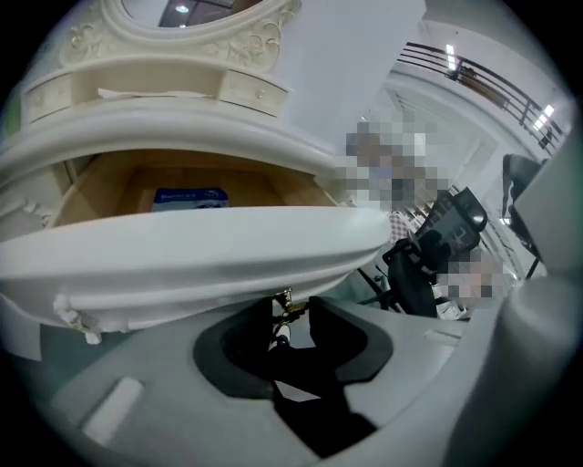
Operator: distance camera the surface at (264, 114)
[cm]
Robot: Approximately 30.4 centimeters.
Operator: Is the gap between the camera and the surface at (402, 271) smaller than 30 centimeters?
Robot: No.
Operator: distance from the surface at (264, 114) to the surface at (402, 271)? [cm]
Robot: The distance is about 100.7 centimeters.
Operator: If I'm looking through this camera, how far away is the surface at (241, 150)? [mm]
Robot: 110 millimeters from the camera.
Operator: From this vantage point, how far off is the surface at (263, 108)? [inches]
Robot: Its depth is about 11.6 inches.
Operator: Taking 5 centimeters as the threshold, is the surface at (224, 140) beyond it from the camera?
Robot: Yes.
